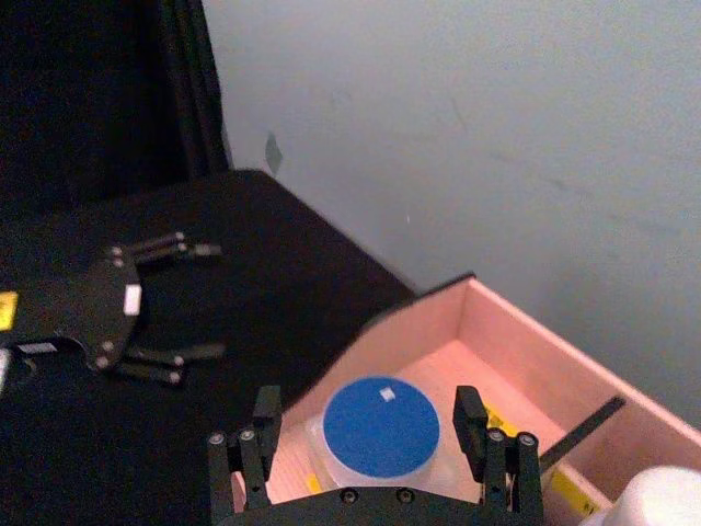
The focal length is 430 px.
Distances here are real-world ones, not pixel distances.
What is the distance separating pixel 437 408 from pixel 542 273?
15.0cm

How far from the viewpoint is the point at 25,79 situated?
0.661 metres

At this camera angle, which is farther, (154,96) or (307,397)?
(154,96)

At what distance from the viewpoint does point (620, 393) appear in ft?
0.691

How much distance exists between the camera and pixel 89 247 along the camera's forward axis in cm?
58.1

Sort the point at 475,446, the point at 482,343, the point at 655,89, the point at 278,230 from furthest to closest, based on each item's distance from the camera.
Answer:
the point at 278,230 → the point at 482,343 → the point at 655,89 → the point at 475,446

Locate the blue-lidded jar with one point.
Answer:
(382, 429)

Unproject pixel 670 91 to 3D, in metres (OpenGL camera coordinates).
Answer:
(0.174, 0.093, -0.231)

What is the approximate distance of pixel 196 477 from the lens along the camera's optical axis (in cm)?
31.5

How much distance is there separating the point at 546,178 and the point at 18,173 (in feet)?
2.623

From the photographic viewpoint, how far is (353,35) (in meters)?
0.438

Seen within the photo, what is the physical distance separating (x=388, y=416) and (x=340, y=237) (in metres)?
0.406

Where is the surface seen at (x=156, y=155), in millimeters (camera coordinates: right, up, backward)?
(-368, 208, -823)

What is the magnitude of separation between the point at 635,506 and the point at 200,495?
281 millimetres

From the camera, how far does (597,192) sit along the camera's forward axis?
11.12 inches

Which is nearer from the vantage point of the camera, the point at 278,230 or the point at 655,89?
the point at 655,89

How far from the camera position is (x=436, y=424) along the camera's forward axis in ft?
0.628

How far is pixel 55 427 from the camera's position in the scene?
0.347m
